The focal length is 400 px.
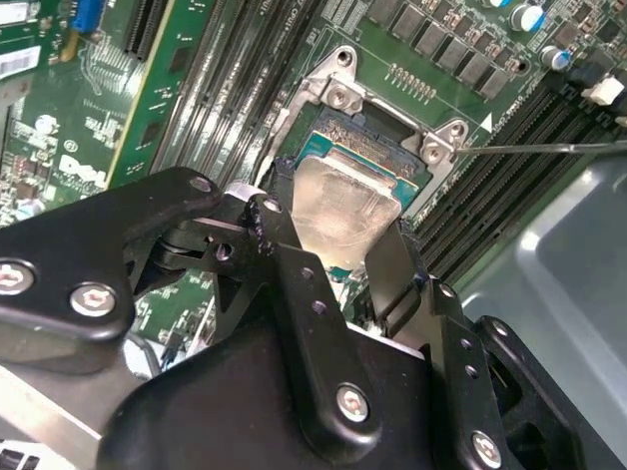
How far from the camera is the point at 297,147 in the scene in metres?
0.167

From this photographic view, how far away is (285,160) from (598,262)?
0.434 ft

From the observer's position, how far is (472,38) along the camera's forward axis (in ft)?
0.475

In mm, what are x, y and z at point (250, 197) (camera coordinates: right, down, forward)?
(-19, -11, 116)

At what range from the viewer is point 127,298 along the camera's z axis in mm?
64

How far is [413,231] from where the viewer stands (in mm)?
193

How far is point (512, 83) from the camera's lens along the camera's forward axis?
0.155 metres

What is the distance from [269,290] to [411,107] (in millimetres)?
109

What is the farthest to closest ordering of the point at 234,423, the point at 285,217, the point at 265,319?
the point at 285,217, the point at 265,319, the point at 234,423

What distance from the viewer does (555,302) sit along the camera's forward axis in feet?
0.545

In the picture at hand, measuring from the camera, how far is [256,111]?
6.24 inches

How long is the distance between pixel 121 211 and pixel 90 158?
109 mm

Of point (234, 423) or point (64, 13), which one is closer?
point (234, 423)

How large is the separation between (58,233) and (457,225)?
0.164m

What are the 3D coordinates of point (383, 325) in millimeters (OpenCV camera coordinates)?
(23, 29, 128)

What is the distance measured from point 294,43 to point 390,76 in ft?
0.128

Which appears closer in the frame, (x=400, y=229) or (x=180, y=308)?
(x=400, y=229)

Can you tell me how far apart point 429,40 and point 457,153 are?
0.048 metres

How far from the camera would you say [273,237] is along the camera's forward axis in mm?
99

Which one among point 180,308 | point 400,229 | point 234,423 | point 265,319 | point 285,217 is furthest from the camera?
point 180,308

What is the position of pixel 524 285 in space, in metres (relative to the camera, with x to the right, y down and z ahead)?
(0.098, 0.024, 0.183)

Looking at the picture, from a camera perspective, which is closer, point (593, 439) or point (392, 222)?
point (593, 439)

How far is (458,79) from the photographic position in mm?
153
